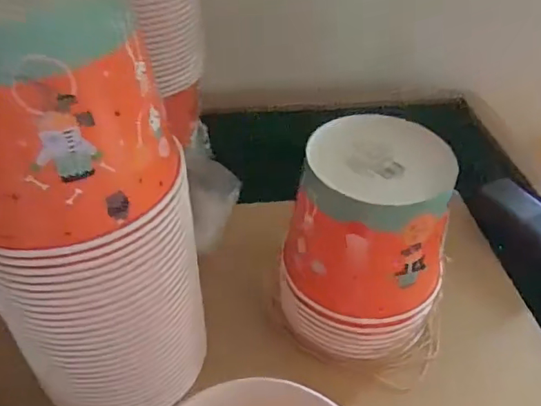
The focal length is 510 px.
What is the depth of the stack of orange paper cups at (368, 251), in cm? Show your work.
Edges: (396, 117), (341, 357)
Actual span ≈ 23.4 cm
Span in the image = sqrt((396 - 341)^2 + (357 - 117)^2) = 246 px
Distance = focal length * actual span / span in the image = 510 * 23.4 / 246 = 48.5 cm
